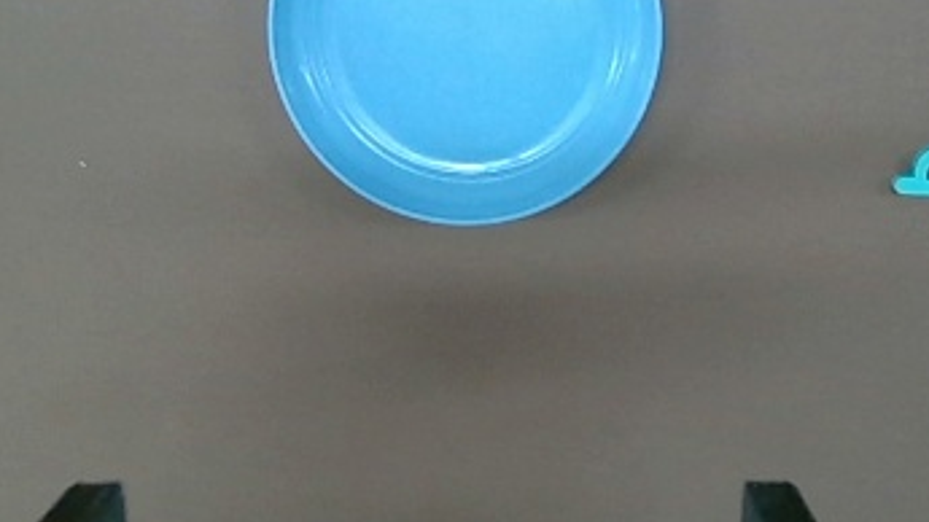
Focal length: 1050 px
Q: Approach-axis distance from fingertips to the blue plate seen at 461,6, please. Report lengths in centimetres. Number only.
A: 38.3
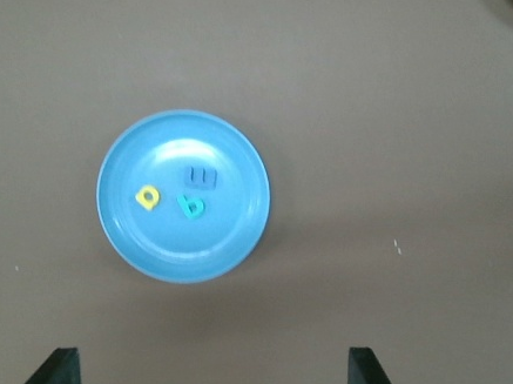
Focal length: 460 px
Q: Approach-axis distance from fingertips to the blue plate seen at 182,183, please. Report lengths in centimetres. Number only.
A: 37.7
